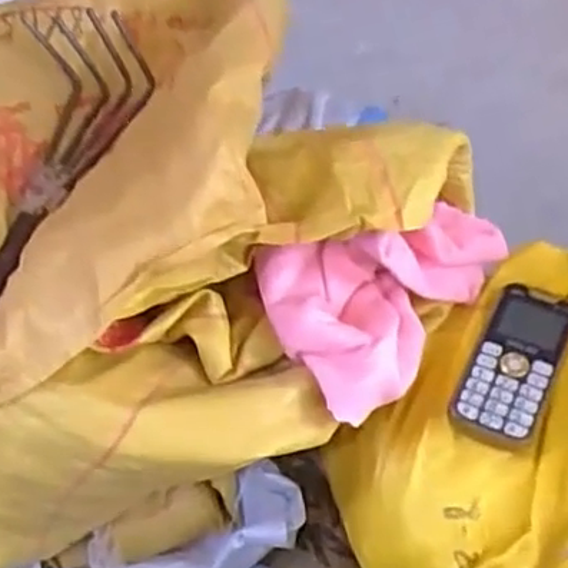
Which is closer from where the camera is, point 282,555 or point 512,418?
point 512,418

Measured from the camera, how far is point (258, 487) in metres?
0.638

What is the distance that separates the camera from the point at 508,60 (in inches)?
67.96

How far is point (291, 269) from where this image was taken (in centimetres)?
58.5

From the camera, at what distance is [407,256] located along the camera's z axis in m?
0.606

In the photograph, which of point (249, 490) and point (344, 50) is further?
point (344, 50)

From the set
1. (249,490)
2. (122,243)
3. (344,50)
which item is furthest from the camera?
(344,50)

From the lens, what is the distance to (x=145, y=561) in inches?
25.89

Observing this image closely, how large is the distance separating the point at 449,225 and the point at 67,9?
0.332 meters

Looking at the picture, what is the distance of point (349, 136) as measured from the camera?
600 millimetres

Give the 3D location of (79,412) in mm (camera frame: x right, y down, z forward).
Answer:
(-128, 80, 525)

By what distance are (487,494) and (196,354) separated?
0.214 metres

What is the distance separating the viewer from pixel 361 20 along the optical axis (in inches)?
68.62

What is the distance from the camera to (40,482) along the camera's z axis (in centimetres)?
55.0

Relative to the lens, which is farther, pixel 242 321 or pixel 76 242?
pixel 242 321

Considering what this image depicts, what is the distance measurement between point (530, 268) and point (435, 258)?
78 millimetres

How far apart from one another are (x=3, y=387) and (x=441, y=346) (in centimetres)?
29.9

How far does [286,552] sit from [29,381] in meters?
0.245

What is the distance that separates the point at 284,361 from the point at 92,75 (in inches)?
10.39

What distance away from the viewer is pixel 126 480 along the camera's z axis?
0.543 meters

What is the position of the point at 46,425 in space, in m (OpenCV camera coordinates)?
(-0.150, 0.090, 0.532)

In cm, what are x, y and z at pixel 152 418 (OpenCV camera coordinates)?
(-8.2, 8.4, 52.5)

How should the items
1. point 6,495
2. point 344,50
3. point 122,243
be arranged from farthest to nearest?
1. point 344,50
2. point 6,495
3. point 122,243
